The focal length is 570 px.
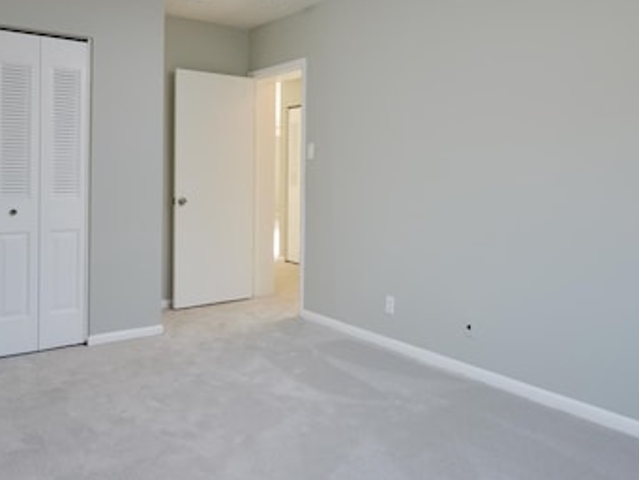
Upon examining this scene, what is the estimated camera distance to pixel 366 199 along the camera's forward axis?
167 inches

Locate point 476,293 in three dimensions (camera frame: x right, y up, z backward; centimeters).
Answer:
(93, -31, -352)

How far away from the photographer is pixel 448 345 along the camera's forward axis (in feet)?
12.2

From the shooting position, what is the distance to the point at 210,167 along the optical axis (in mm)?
5012

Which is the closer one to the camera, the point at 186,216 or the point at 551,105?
the point at 551,105

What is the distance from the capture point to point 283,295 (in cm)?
562

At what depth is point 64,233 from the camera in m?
3.82

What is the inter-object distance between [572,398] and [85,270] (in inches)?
122

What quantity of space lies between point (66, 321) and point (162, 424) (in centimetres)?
151

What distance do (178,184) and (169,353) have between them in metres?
1.62

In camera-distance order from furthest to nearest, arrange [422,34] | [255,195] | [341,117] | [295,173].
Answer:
1. [295,173]
2. [255,195]
3. [341,117]
4. [422,34]

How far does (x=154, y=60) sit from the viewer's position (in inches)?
158

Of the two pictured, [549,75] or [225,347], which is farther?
[225,347]

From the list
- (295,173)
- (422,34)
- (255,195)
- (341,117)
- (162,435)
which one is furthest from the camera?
(295,173)

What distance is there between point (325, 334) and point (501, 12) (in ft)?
8.39

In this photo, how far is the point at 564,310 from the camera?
10.2 ft

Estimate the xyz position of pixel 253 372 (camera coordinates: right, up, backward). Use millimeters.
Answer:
(-407, -789, -3544)

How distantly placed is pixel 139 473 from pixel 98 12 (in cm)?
297

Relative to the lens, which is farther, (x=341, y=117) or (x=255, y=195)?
(x=255, y=195)

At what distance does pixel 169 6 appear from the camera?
453cm

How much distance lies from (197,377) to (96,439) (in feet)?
2.74

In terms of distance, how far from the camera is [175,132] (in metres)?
4.82

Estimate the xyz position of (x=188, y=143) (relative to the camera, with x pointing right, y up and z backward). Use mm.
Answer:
(-1155, 852, -4869)
